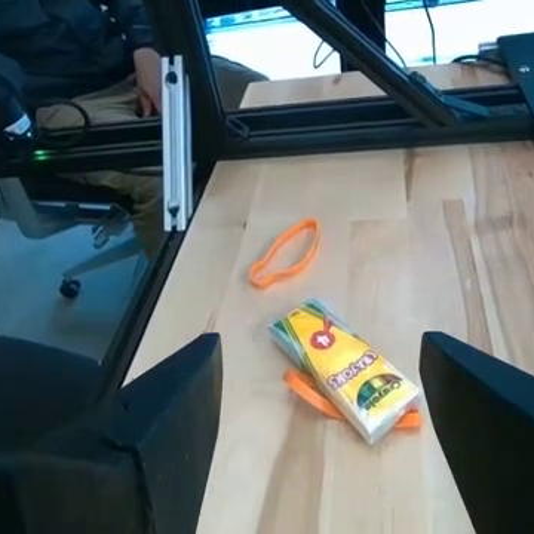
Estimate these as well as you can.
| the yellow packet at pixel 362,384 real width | 0.038 metres |
